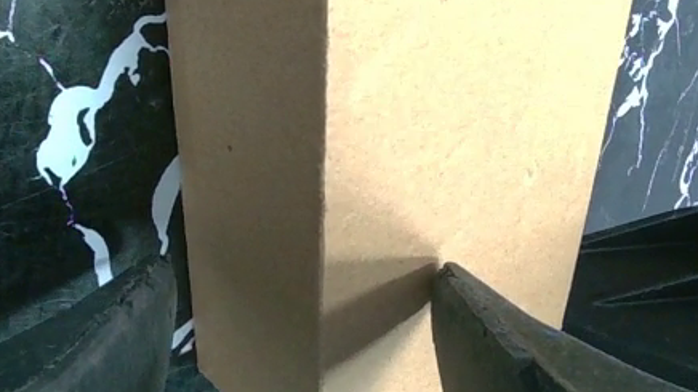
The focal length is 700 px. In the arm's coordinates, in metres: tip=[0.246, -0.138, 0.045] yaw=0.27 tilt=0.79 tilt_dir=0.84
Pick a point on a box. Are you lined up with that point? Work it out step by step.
Box: pixel (397, 40)
Where the gripper would land, going straight down: (299, 272)
Offset right in the picture ≈ 0.004 m
Offset up in the picture ≈ 0.055 m
Picture right, in the arm's axes = (cos(yaw), sin(yaw)) = (cos(0.27), sin(0.27)) = (0.964, 0.267)
Picture up, in the arm's axes = (-sin(yaw), cos(yaw)) = (-0.267, 0.964)
Move = offset right * picture right + offset up * picture up = 0.004 * (0.964, 0.267) + 0.055 * (-0.267, 0.964) = (-0.011, 0.054) m
New position = tip + move = (0.246, -0.138) + (-0.011, 0.054) = (0.235, -0.084) m
Length of the move = sqrt((-0.011)^2 + 0.054^2) = 0.055 m
Lined up (within 0.02 m)? 0.055 >= 0.02, so no
